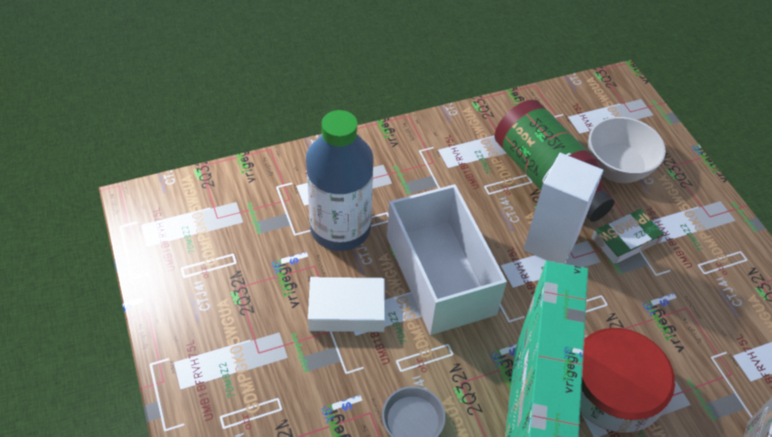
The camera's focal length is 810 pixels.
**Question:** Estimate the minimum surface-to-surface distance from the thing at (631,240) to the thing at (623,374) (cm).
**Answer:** 9 centimetres

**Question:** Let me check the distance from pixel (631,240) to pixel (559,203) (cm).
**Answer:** 11 centimetres

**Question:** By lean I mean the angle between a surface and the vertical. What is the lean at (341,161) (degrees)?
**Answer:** 31 deg

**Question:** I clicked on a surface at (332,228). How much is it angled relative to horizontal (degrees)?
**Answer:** 90 deg

